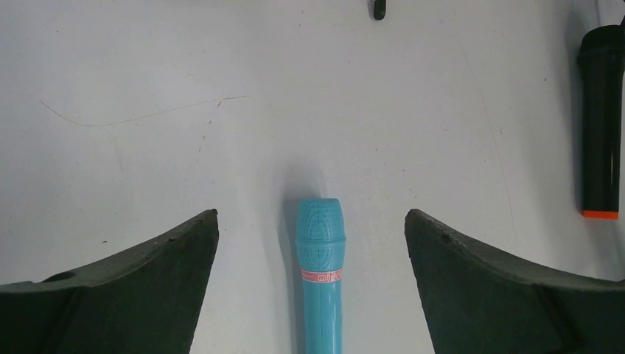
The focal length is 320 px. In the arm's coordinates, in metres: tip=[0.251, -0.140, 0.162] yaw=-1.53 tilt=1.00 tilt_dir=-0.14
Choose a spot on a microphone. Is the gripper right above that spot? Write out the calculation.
Microphone: at (320, 241)
Spot straight below the gripper: (269, 213)
Offset right in the image: about 0.037 m
Offset up in the image: about -0.023 m
Image right, in the arm's axes = (cos(yaw), sin(yaw)) = (cos(-1.53), sin(-1.53)) = (0.041, -0.999)
Image up, in the arm's axes = (-sin(yaw), cos(yaw)) = (0.999, 0.041)
Move = offset right * image right + offset up * image up = 0.037 * (0.041, -0.999) + (-0.023) * (0.999, 0.041) = (-0.021, -0.038) m
New position = tip + move = (0.251, -0.140) + (-0.021, -0.038) = (0.230, -0.178) m
Distance to move = sqrt((-0.021)^2 + (-0.038)^2) = 0.043 m
Lined up (within 0.02 m)? 0.043 >= 0.02, so no
